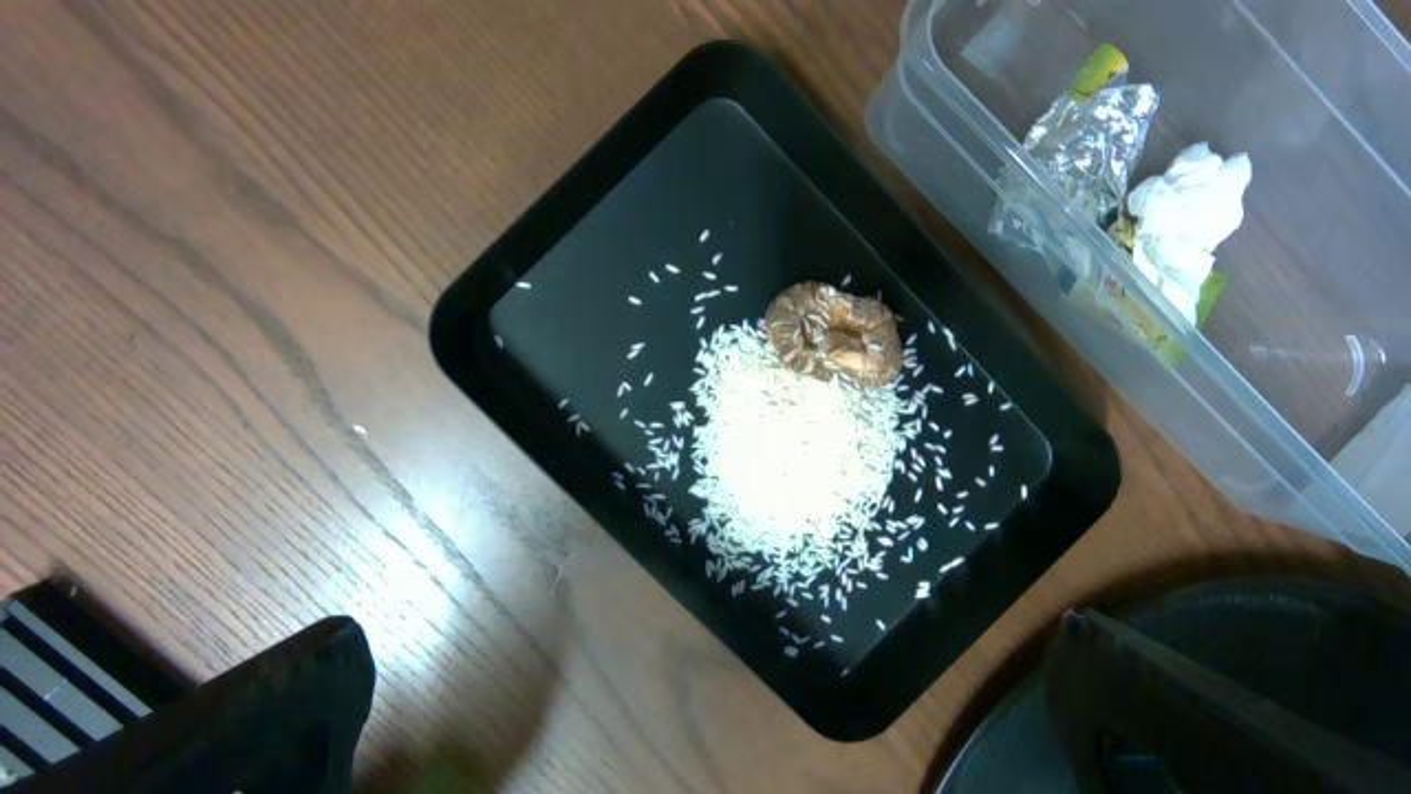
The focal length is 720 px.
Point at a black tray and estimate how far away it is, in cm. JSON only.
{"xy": [722, 162], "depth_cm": 33.1}
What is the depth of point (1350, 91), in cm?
31.8
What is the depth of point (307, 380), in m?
0.328
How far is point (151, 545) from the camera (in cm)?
32.9
